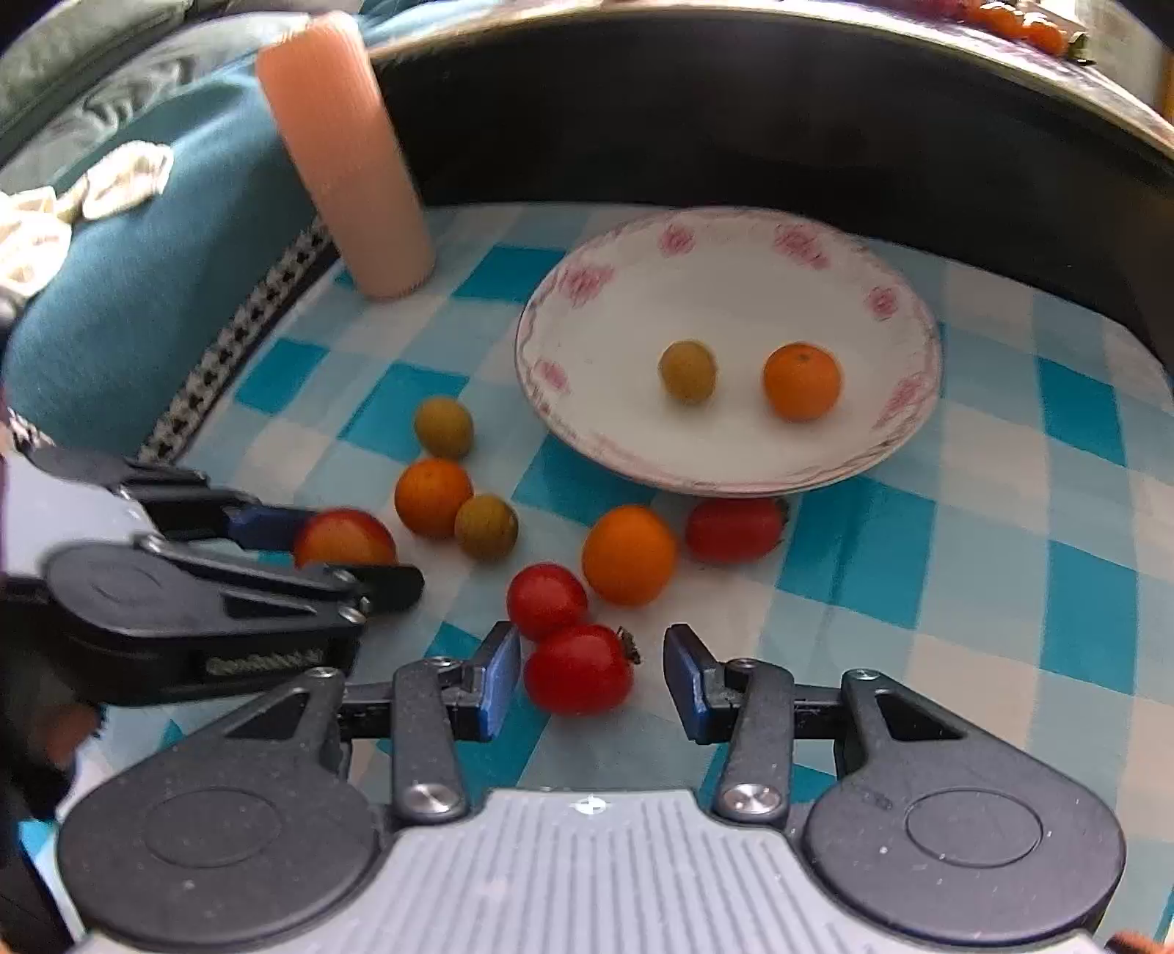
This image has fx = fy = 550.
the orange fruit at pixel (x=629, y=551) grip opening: 3.1 cm.
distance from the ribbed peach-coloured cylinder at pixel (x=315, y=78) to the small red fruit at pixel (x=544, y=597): 27.7 cm.
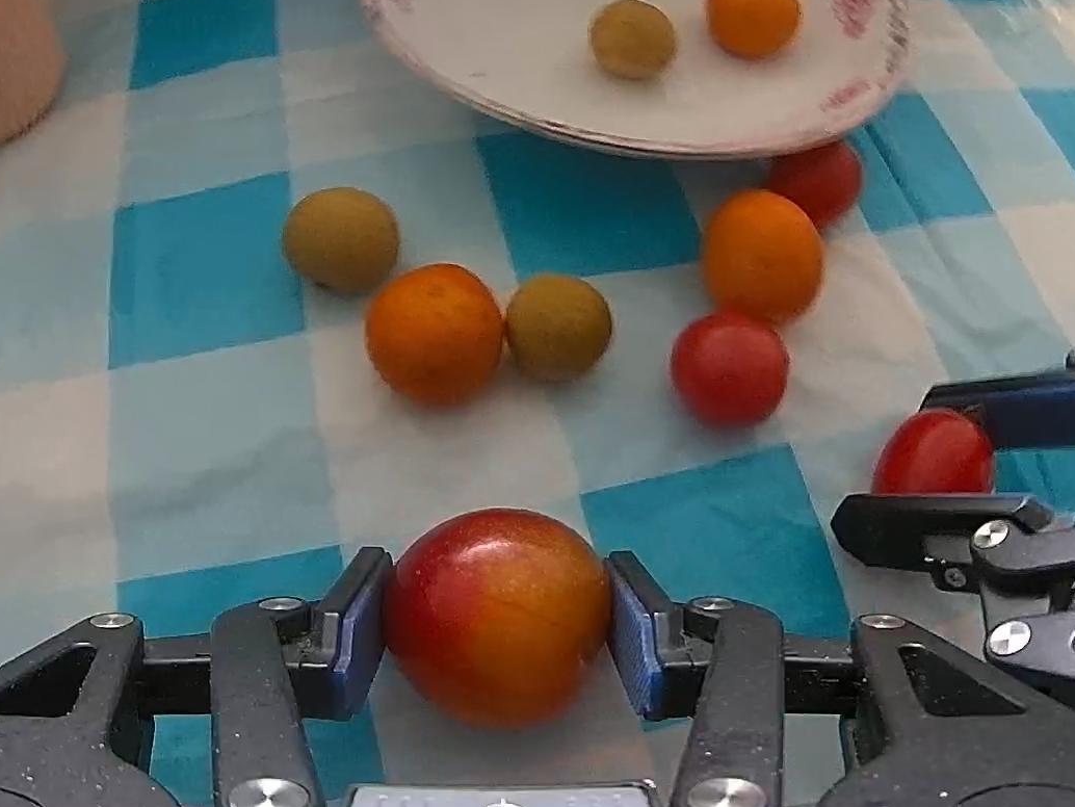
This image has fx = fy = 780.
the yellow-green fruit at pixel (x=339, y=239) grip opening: 3.0 cm.
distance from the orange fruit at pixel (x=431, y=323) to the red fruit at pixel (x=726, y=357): 6.8 cm.
